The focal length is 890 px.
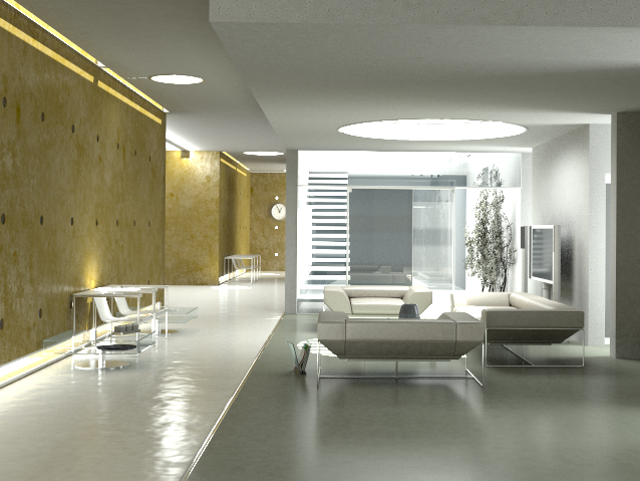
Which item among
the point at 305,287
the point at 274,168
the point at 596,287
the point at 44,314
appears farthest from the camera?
the point at 274,168

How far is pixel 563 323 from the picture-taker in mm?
9008

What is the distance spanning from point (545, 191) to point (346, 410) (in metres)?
7.12

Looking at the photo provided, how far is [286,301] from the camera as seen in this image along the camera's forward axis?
580 inches

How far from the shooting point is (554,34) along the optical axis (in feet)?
19.3

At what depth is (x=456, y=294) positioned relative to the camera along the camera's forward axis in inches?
455

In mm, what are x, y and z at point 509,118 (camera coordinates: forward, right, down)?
(10333, 2220, -1424)

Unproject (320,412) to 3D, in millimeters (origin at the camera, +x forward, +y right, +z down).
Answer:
(6772, 6, 1298)

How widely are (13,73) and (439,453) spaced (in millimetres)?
5032

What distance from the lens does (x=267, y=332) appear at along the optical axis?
1196 cm

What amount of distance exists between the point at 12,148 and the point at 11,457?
337cm

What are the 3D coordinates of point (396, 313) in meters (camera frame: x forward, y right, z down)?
(11.95, 1.03, 0.98)

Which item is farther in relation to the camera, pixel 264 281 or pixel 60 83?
pixel 264 281

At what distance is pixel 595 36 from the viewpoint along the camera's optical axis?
5.92 m

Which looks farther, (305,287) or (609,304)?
(305,287)

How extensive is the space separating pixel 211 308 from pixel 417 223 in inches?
154

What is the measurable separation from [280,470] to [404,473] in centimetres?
71

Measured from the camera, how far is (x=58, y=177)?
9239mm

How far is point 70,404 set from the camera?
23.2 ft

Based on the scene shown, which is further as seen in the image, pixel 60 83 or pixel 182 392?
pixel 60 83

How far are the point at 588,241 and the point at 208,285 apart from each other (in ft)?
41.9

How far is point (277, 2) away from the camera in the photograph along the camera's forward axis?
5.67m

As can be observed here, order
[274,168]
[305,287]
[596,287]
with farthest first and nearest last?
[274,168]
[305,287]
[596,287]
